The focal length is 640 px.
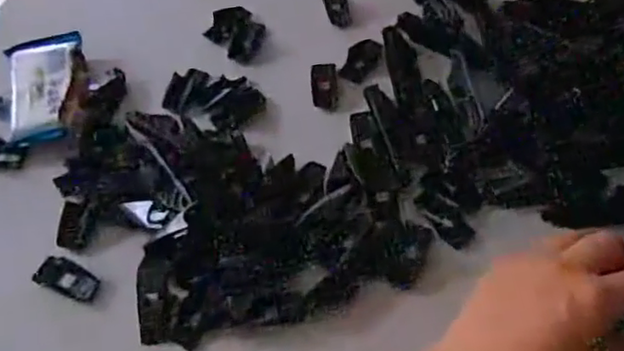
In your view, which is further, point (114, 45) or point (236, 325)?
point (114, 45)

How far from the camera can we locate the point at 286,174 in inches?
16.63

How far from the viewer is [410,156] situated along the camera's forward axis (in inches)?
16.51

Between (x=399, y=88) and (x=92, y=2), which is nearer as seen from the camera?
(x=399, y=88)

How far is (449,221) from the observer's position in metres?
0.40

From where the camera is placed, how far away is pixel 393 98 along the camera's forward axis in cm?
44.9

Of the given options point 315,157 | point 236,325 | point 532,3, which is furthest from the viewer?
point 532,3

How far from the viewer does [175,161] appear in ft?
1.40

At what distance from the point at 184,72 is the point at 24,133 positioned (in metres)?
0.12

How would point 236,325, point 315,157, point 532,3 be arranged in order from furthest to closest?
point 532,3 → point 315,157 → point 236,325

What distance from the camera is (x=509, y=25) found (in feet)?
1.52

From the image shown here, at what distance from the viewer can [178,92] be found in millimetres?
467

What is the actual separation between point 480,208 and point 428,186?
0.04 m

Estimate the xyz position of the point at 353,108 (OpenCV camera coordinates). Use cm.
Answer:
(3.0, -4.8, 44.9)

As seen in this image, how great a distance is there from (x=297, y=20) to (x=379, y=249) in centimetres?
20.7

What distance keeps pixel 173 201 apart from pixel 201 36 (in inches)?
6.14

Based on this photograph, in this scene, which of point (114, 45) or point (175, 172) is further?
point (114, 45)

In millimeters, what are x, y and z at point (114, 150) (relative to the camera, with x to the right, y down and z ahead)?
(-132, -18, 439)

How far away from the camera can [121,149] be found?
0.44 m

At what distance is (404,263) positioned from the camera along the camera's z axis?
395 mm

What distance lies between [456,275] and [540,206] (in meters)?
0.07

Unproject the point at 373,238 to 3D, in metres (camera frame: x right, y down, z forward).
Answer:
(0.039, 0.038, 0.402)

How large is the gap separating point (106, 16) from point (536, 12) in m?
0.34
